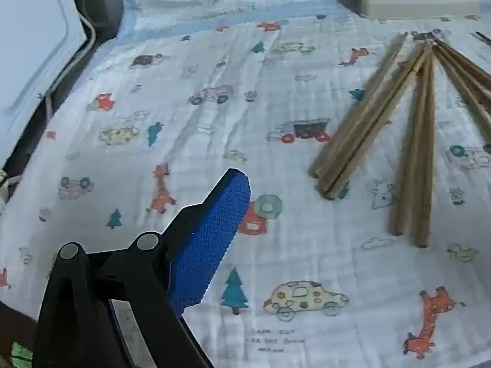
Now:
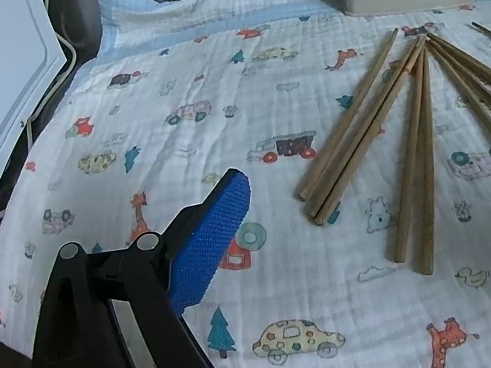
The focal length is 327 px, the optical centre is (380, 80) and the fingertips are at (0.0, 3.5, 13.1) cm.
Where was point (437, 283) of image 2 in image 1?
[431, 255]
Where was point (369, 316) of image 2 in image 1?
[370, 280]
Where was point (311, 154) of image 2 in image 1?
[325, 138]
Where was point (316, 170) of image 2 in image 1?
[329, 153]
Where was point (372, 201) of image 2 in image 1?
[378, 182]
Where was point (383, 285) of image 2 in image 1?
[384, 254]
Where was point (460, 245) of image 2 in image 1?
[453, 225]
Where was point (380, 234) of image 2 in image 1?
[383, 210]
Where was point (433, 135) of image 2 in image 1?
[434, 130]
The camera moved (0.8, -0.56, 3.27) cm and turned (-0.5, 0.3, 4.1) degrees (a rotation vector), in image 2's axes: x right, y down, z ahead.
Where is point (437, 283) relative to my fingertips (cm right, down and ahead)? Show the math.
Same point in image 1: (431, 255)
Lens distortion: too large to triangulate
Depth ≈ 16.2 cm
Right of the camera ≈ 3.3 cm
Down from the camera ≈ 11.9 cm
Offset = (right, down, depth) - fingertips = (3.3, 11.9, 16.2) - (0.0, 3.5, 13.1) = (3.3, 8.4, 3.1) cm
Between the fingers? no
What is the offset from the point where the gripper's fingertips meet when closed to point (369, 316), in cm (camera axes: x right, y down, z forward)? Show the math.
Same point in image 1: (370, 280)
Lens distortion: too large to triangulate
Depth ≈ 14.6 cm
Right of the camera ≈ -0.6 cm
Down from the camera ≈ 13.1 cm
Offset = (right, down, depth) - fingertips = (-0.6, 13.1, 14.6) - (0.0, 3.5, 13.1) = (-0.6, 9.6, 1.5) cm
Between the fingers? no
